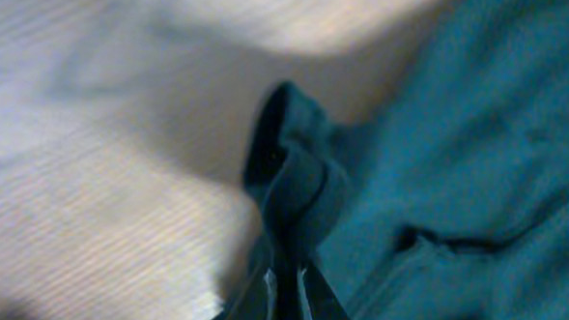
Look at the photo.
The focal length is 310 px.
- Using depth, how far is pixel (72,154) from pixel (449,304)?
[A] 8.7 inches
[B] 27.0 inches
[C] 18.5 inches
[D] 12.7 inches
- [D]
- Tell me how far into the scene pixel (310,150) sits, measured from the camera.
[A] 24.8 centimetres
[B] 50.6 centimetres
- [A]
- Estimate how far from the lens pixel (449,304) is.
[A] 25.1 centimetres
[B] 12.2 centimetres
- [A]
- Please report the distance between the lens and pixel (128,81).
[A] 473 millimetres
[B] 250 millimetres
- [B]
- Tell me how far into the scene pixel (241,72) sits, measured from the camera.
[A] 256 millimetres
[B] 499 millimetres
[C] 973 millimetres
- [A]
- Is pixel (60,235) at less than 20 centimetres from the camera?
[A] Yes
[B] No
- [B]
